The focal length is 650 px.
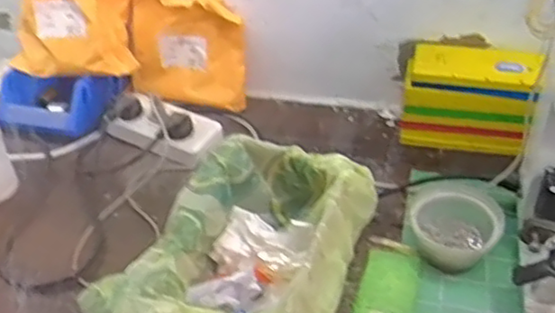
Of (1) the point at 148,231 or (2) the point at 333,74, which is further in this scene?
(2) the point at 333,74

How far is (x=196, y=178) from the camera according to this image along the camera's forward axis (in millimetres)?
663

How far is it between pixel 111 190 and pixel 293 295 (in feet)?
1.09

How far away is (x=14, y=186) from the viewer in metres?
0.81

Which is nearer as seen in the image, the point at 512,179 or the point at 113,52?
the point at 512,179

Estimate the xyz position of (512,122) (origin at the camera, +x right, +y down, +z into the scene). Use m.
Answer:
(0.291, -0.042, 0.794)

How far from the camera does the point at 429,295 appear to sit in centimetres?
65.6

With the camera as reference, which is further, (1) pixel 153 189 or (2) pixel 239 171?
(1) pixel 153 189

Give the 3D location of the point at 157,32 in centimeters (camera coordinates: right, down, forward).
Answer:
(-16.7, -17.2, 89.4)

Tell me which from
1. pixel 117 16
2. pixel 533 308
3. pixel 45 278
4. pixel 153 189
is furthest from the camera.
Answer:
pixel 117 16

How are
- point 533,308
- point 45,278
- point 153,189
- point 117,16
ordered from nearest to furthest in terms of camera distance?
point 533,308 < point 45,278 < point 153,189 < point 117,16

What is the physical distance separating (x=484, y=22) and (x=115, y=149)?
50.9 centimetres

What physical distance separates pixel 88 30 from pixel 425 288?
1.777 feet

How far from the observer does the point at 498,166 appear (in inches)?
32.81

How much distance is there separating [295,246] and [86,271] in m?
0.24

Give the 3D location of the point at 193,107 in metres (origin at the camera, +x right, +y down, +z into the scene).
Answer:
(-0.119, -0.069, 0.913)

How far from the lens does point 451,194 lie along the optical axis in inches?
28.18

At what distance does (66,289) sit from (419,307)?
37.1 centimetres

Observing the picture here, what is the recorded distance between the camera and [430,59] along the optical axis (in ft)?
2.68

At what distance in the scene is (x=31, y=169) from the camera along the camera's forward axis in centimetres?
83.3

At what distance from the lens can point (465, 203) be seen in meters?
0.71

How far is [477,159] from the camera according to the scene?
838 millimetres

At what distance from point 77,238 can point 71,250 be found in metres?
0.02
